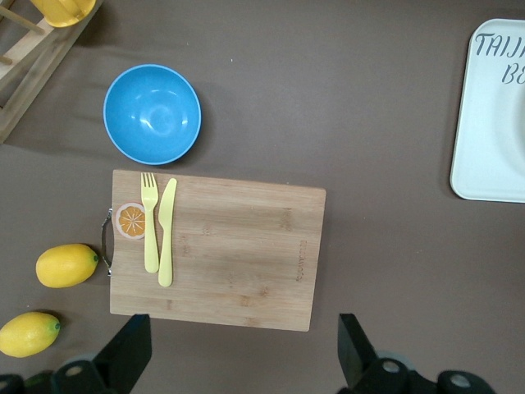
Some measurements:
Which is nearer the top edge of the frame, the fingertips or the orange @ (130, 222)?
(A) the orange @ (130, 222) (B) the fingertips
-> (A) the orange @ (130, 222)
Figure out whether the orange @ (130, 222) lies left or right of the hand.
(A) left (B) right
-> (A) left
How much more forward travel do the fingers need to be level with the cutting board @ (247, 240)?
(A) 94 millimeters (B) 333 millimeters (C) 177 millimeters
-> (B) 333 millimeters
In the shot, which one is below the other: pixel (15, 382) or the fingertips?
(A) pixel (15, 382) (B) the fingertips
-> (A) pixel (15, 382)
